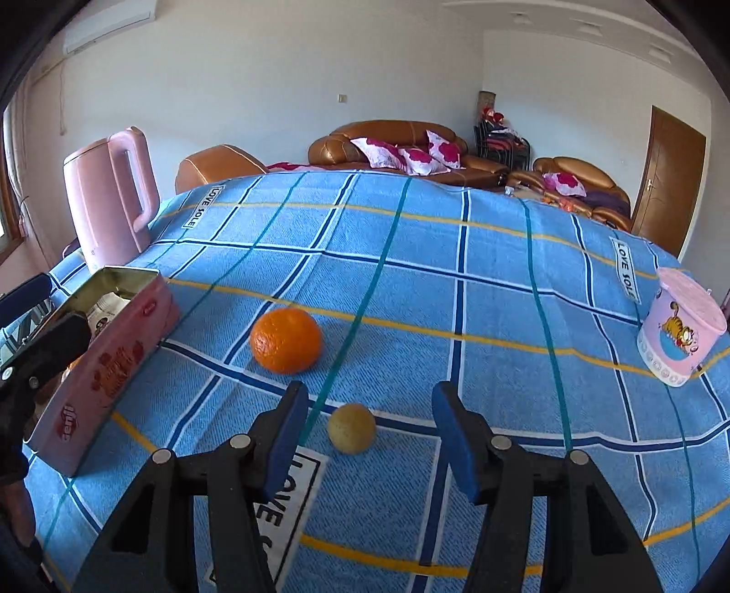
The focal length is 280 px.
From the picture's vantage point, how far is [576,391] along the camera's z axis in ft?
0.499

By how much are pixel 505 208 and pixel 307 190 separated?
0.841ft

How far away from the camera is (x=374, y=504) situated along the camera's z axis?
0.376ft

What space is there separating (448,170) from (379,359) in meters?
2.668

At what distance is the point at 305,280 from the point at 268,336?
0.332 feet

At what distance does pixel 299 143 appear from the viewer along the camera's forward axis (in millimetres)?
2133

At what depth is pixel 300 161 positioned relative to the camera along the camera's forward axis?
222.9 cm

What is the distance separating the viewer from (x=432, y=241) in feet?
0.942

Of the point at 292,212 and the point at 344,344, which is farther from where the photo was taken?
the point at 292,212

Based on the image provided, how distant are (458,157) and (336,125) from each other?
1.328 m

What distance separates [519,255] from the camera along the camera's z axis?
267mm

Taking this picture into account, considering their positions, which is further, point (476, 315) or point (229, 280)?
point (229, 280)

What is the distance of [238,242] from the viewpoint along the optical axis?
1.026 ft

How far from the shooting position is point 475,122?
126.65 inches

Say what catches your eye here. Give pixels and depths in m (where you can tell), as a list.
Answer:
- small yellow-brown fruit (351, 428): 0.130 m
- pink cartoon mug (680, 337)

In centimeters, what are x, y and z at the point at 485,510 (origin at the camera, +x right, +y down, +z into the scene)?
(5.8, 9.8, 10.6)

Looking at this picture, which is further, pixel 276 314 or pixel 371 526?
pixel 276 314

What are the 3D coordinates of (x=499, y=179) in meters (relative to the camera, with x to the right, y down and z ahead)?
(1.487, -1.523, 2.669)
